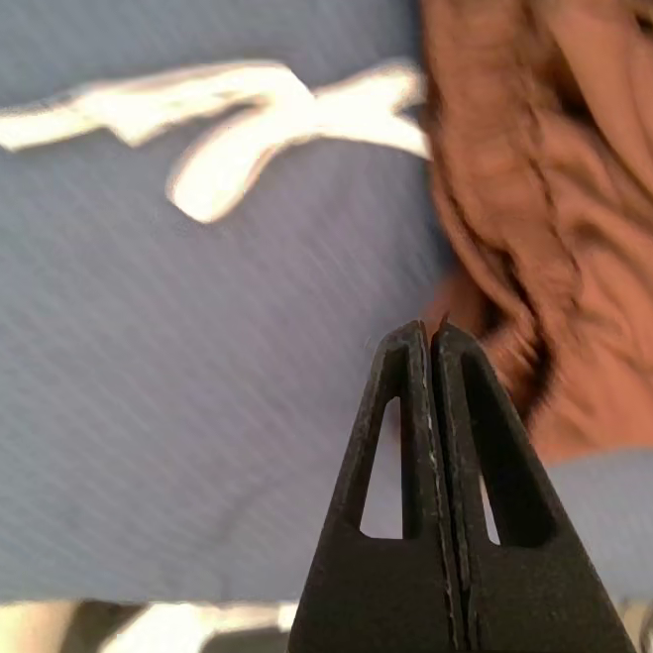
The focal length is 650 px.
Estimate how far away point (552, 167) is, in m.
0.252
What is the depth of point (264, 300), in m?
0.270
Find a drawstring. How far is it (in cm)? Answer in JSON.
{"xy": [224, 165], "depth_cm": 23.8}
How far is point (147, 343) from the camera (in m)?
0.258
